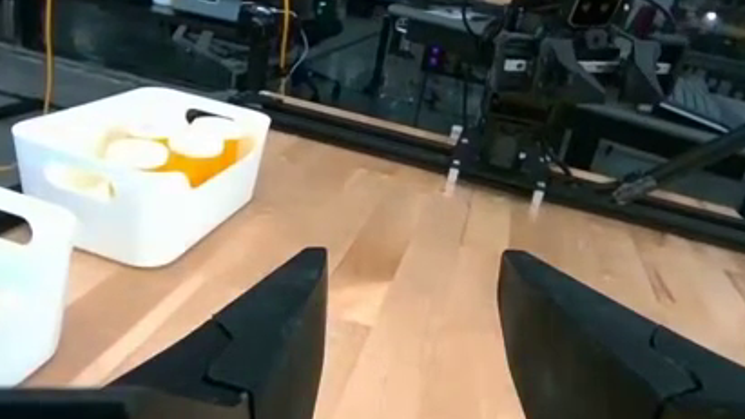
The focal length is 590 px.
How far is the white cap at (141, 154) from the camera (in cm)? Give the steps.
Real size ≈ 4.7 cm
Opposite edges: (106, 150), (167, 157)
Apparent size = √((167 - 106)² + (157 - 150)²) = 61 px
Depth = focal length · real size / apparent size = 590 · 4.7 / 61 = 45.5 cm
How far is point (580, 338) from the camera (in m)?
0.072
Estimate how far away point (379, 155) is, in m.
0.766
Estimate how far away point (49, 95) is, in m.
2.816
